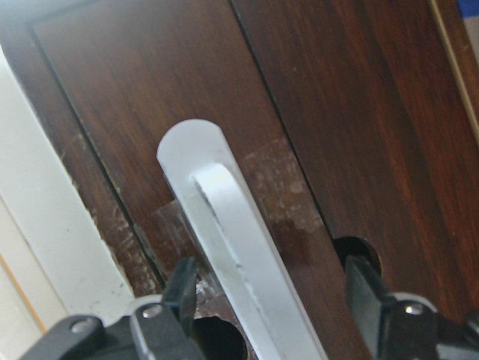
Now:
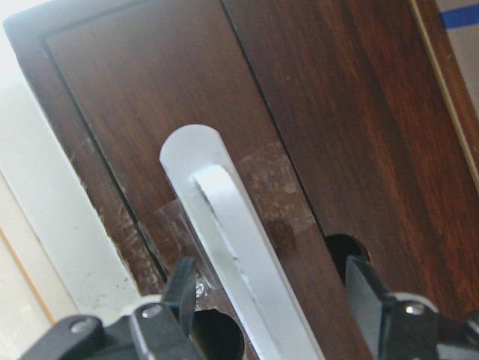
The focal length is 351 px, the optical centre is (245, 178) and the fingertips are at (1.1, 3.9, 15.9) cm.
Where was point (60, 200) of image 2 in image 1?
[50, 201]
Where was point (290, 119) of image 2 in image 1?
[296, 114]
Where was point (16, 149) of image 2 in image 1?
[2, 146]
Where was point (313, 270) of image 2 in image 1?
[321, 275]
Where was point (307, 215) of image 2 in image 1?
[314, 216]
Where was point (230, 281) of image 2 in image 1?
[232, 287]
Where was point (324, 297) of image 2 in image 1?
[331, 303]
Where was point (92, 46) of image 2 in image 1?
[83, 35]
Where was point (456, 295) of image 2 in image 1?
[470, 300]
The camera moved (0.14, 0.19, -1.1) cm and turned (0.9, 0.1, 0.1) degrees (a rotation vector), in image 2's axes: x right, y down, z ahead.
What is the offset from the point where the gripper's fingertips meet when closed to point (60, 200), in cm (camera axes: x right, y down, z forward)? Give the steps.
In image 1: (50, 201)
Lens distortion: small
Corrected for the turn = (50, 201) rotated by (-0.9, -0.1, -0.1) degrees = (49, 207)
Shift in x = 49 - 60 = -11 px
Pixels from centre = 49 - 245 = -196 px
Depth = (focal length * move right - pixels from centre * move ahead) / shift = (351 * 0.14 - (-196) * (-1.1)) / (-11) = (49.14 - 215.6) / (-11) = -166.46 / (-11) = 15.1 cm
Right of the camera = (x - centre x) * depth / focal length = (60 - 245) * 15.1 / 351 = -8.0 cm
Down from the camera = (y - centre y) * depth / focal length = (200 - 178) * 15.1 / 351 = 0.9 cm
From the fingertips = (right, down, depth) - fingertips = (-8.0, 0.9, 15.1) - (1.1, 3.9, 15.9) = (-9.1, -3.0, -0.8) cm
Would closing now pinch that exact spot? no
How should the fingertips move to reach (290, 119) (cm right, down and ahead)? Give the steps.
In image 1: (296, 114)
Lens distortion: small
Corrected for the turn = (296, 114) rotated by (-0.9, -0.1, -0.1) degrees = (295, 120)
Shift in x = 295 - 290 = 5 px, too small to triangulate
Depth ~ 17.5 cm
Right of the camera = (x - centre x) * depth / focal length = (290 - 245) * 17.5 / 351 = 2.2 cm
Down from the camera = (y - centre y) * depth / focal length = (119 - 178) * 17.5 / 351 = -2.9 cm
From the fingertips = (right, down, depth) - fingertips = (2.2, -2.9, 17.5) - (1.1, 3.9, 15.9) = (1.1, -6.8, 1.6) cm
Would closing now pinch that exact spot? no
